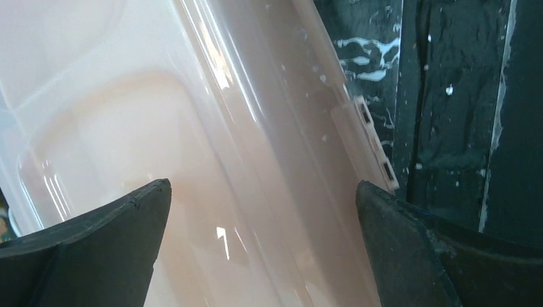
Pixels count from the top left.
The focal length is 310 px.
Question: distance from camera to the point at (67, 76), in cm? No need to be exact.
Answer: Roughly 17cm.

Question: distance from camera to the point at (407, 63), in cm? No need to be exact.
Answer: Roughly 30cm.

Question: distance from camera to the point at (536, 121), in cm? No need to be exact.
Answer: Roughly 27cm.

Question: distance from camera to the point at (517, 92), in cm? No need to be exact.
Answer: Roughly 27cm.

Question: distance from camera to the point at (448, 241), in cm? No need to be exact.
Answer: Roughly 8cm.

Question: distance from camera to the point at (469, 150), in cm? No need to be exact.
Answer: Roughly 30cm.

